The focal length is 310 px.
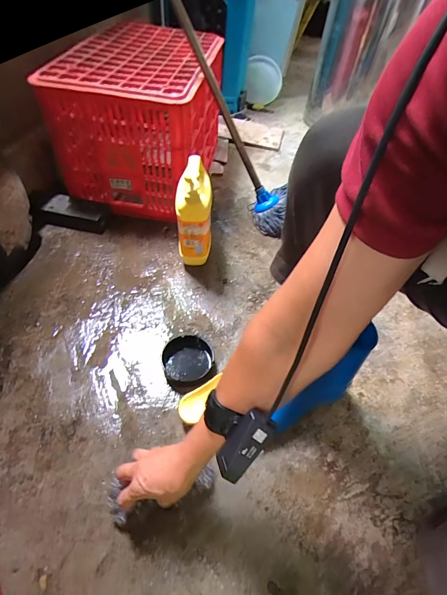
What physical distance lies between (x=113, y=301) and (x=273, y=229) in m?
0.482

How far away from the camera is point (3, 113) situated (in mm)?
761

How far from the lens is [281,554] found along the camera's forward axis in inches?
17.66

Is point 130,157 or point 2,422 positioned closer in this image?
point 2,422

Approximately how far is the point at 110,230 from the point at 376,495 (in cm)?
82.9

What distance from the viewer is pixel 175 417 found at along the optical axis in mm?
560

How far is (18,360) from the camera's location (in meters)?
0.612

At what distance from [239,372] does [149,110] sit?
639 mm

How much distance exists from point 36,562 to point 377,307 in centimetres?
55.3

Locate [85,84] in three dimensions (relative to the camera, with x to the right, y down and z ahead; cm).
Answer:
(-30.4, -47.2, 69.1)

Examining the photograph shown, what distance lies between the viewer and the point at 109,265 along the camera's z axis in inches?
31.15

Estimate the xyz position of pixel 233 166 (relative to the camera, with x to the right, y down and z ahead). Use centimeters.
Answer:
(3.7, -49.0, 116.9)

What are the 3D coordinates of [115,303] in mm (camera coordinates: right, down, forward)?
(-245, 15, 714)

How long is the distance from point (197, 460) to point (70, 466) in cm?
26.1

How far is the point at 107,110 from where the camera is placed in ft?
2.307

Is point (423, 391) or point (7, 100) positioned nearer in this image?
point (423, 391)

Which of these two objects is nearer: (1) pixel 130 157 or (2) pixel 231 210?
(1) pixel 130 157

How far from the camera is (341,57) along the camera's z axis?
1.403m

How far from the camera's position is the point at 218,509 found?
18.82 inches

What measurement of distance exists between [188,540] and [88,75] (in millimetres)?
941

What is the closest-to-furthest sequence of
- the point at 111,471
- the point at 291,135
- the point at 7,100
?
1. the point at 111,471
2. the point at 7,100
3. the point at 291,135

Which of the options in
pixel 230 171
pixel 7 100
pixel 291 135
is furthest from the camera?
pixel 291 135

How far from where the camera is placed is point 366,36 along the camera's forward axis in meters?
1.322
